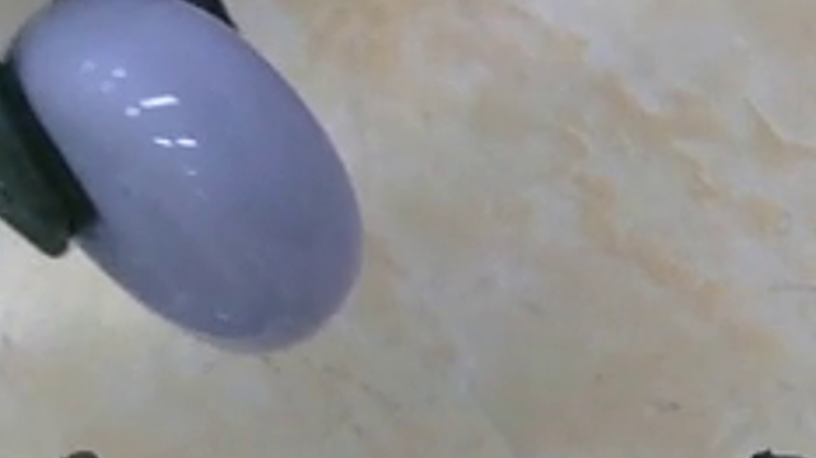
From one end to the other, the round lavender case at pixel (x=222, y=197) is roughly five centimetres.
